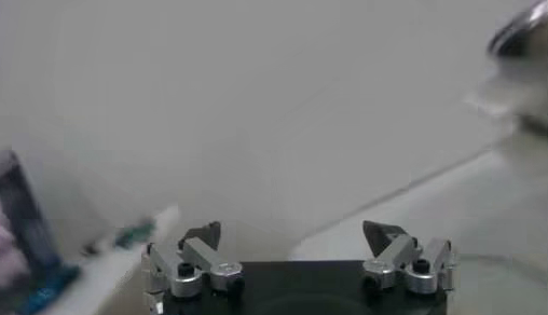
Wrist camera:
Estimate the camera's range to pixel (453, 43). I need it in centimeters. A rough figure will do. Roughly 58 cm from the viewpoint.
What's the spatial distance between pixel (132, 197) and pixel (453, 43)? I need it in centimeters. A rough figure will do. Somewhere around 69 cm.
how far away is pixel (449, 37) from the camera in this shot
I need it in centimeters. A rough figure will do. It's about 58 cm away.
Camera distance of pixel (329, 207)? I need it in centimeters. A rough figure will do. Estimated at 70 cm.
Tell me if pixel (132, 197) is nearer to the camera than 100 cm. Yes
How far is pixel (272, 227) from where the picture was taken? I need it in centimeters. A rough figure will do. Close to 73 cm.
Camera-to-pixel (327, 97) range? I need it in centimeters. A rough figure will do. I'd estimate 64 cm.
